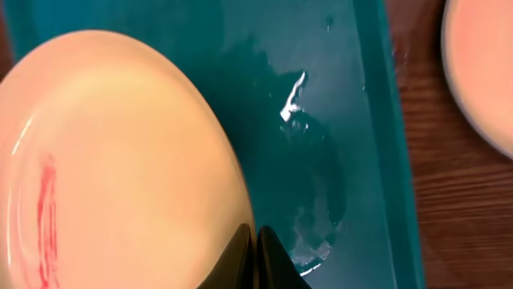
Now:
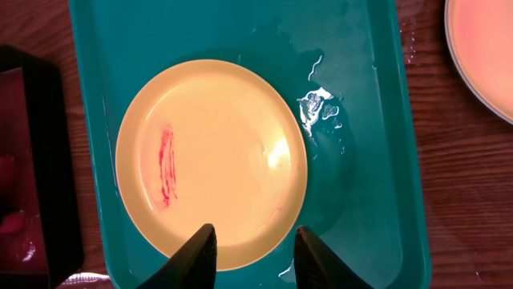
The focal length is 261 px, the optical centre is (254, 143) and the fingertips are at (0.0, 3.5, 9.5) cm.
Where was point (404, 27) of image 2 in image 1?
[397, 44]
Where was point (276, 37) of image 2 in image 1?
[251, 58]
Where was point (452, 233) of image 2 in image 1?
[448, 268]
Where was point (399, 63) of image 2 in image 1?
[391, 81]
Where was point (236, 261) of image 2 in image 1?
out of view
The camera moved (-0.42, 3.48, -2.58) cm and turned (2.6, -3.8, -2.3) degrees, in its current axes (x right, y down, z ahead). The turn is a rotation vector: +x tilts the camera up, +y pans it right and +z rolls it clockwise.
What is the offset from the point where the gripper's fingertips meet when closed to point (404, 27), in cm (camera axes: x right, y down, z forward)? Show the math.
In image 1: (397, 44)
Lens distortion: small
Without the rotation = (397, 44) rotated by (-2.6, 3.8, 2.3) degrees = (422, 60)
Disparity in y = 60 - 27 = 33 px
Pixels from centre = 60 - 143 = -83 px
Depth = (focal length * move down - pixels from centre * move ahead) / disparity = (261 * 3.48 - (-83) * (-2.58)) / 33 = (908.28 - 214.14) / 33 = 694.14 / 33 = 21.0 cm
Right of the camera = (x - centre x) * depth / focal length = (404 - 254) * 21.0 / 261 = 12.1 cm
Down from the camera = (y - centre y) * depth / focal length = (27 - 143) * 21.0 / 261 = -9.3 cm
Offset = (right, down, depth) - fingertips = (12.1, -9.3, 21.0) - (0.0, 3.5, 9.5) = (12.1, -12.8, 11.5) cm
Between the fingers? no
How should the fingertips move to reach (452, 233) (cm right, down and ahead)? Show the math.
In image 1: (448, 268)
Lens distortion: small
Without the rotation = (448, 268) rotated by (-2.6, 3.8, 2.3) degrees = (476, 299)
Disparity in y = 299 - 233 = 66 px
Pixels from centre = 299 - 143 = 156 px
Depth = (focal length * move down - pixels from centre * move ahead) / disparity = (261 * 3.48 - 156 * (-2.58)) / 66 = (908.28 - (-402.48)) / 66 = 1310.76 / 66 = 19.9 cm
Right of the camera ≈ 15.4 cm
Down from the camera ≈ 6.9 cm
Offset = (right, down, depth) - fingertips = (15.4, 6.9, 19.9) - (0.0, 3.5, 9.5) = (15.4, 3.4, 10.4) cm
Between the fingers? no
